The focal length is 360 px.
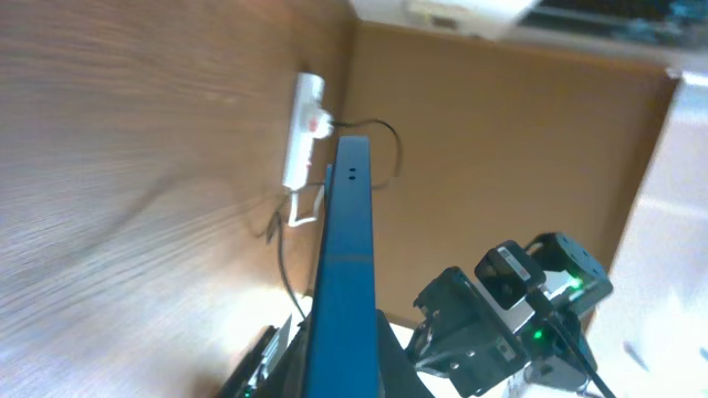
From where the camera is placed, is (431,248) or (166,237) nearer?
(166,237)

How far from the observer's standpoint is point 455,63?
95.2cm

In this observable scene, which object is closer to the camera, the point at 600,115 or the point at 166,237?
the point at 166,237

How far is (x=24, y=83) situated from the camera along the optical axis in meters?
0.20

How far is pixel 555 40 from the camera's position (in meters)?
0.89

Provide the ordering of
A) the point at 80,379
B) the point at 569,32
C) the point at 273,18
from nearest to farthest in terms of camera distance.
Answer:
the point at 80,379, the point at 273,18, the point at 569,32

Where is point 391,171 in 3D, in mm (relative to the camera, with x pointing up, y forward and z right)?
(79, 1016, 103)

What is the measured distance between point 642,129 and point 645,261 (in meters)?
1.79

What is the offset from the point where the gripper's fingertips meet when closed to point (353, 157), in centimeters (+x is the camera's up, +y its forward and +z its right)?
(4.9, 3.4, 0.1)

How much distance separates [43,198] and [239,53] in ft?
0.84

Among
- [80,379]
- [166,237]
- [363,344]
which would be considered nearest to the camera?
[363,344]

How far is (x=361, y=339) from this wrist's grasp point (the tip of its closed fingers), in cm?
2.3

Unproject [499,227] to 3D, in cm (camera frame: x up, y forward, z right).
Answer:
(-7.4, 97.3, 39.3)

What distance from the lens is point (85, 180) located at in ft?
0.82

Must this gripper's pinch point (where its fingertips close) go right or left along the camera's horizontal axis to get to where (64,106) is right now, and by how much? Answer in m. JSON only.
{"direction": "left", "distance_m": 0.182}

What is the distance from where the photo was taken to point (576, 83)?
2.976 ft

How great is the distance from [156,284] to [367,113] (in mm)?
767

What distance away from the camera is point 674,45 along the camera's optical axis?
2.646 ft

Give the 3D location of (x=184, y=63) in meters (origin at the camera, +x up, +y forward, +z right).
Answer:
(0.123, 0.323, -0.154)

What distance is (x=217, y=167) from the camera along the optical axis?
1.373 feet

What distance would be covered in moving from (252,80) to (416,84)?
61.9 cm

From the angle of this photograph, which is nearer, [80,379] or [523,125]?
[80,379]

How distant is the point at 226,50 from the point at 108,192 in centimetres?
19.6

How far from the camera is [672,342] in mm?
2248

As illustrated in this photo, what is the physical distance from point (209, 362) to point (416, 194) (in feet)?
2.19

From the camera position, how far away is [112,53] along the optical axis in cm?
24.8

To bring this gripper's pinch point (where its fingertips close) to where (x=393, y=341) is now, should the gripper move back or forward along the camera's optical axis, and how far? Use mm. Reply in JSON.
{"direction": "back", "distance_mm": 19}
